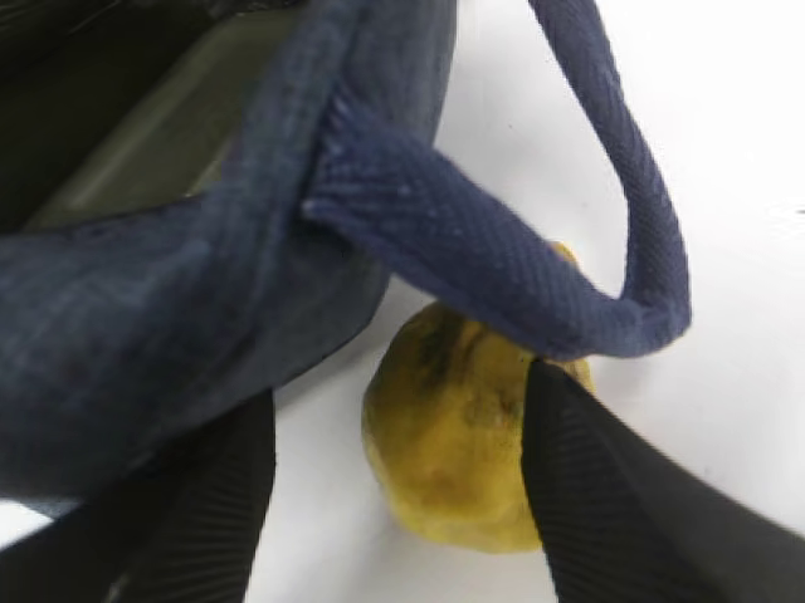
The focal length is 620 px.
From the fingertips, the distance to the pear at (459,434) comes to 3.7 centimeters.
